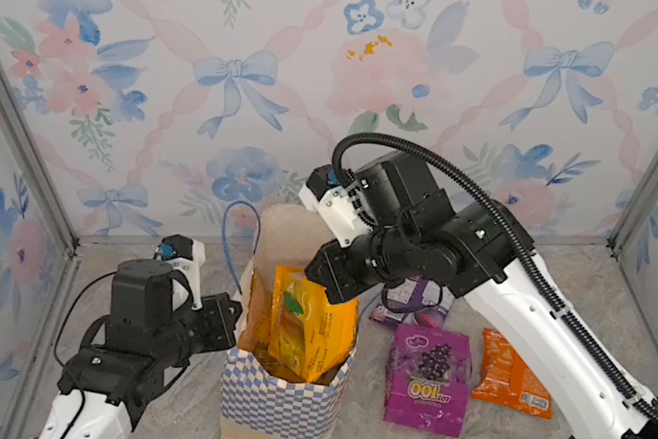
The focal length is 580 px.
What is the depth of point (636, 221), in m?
1.193
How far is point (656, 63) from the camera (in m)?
0.969
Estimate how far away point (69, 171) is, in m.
1.129
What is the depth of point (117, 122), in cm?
105.4
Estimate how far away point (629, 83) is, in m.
0.997
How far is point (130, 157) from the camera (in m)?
1.107
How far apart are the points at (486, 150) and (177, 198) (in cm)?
62.4
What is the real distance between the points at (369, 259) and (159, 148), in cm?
64.7
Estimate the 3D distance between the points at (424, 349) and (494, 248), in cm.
50.0
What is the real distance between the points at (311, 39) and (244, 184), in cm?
32.2
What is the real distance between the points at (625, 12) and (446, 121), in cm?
31.4
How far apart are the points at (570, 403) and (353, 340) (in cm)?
29.2
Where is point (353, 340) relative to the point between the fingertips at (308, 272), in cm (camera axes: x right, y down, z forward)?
5.7, 8.7, 0.6
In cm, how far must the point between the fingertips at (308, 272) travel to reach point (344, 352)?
11.1
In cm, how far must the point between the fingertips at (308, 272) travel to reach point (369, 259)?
13.9
